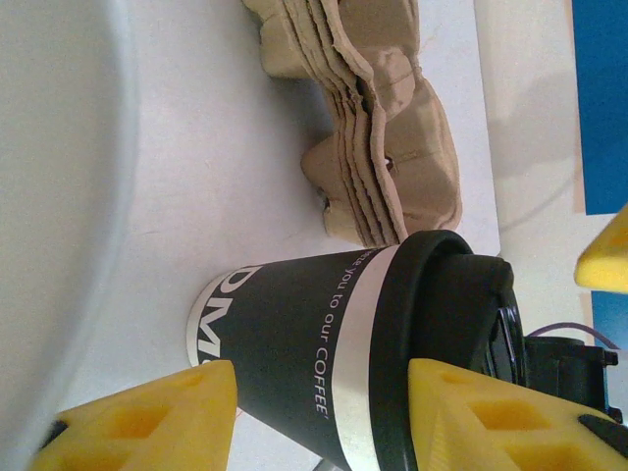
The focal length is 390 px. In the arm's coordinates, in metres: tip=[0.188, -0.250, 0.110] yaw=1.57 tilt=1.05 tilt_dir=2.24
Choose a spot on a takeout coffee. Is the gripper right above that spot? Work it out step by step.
Takeout coffee: at (314, 334)
Spot straight below the gripper: (122, 343)
Offset right in the image ≈ 0.019 m
Offset up in the image ≈ 0.008 m
Image right, in the arm's axes = (cos(yaw), sin(yaw)) = (cos(1.57), sin(1.57)) = (0.001, 1.000)
Image up, in the arm's axes = (-sin(yaw), cos(yaw)) = (-1.000, 0.001)
Move = offset right · image right + offset up · image up = 0.019 · (0.001, 1.000) + 0.008 · (-1.000, 0.001) = (-0.008, 0.019) m
Target = tip + move = (0.188, -0.250) + (-0.008, 0.019) = (0.180, -0.231) m
Length of the move = √((-0.008)² + 0.019²) = 0.021 m
Lined up (within 0.02 m)? 0.021 ≥ 0.02, so no
